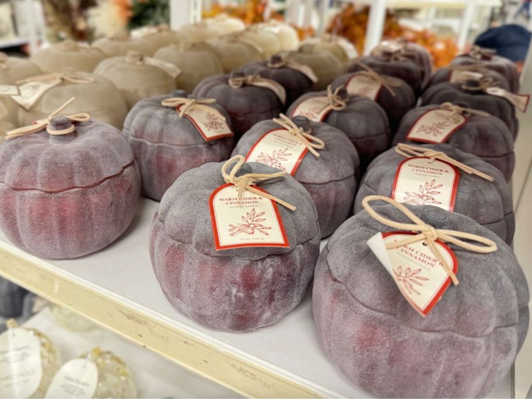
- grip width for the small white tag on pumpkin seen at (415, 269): 0.037 meters
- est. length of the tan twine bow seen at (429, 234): 0.087 meters
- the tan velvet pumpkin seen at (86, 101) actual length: 0.102 meters
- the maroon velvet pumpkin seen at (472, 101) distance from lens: 0.718 meters
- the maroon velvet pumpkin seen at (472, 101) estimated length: 0.101 meters
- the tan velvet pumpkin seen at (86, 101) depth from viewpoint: 0.662 meters
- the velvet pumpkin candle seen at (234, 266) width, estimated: 0.117 meters
